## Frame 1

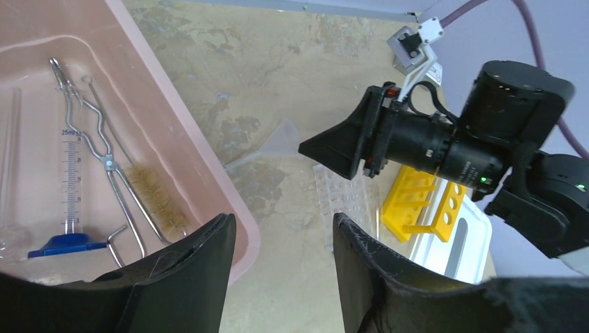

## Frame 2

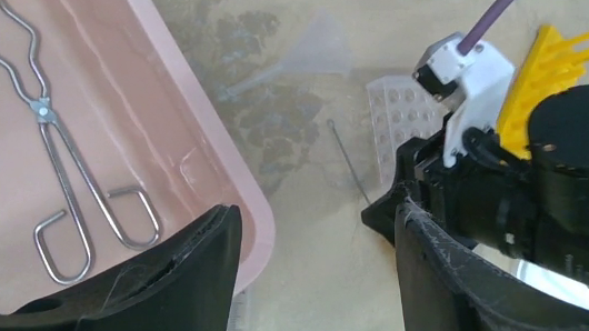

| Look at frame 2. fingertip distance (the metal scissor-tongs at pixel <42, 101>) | 11.0 inches |
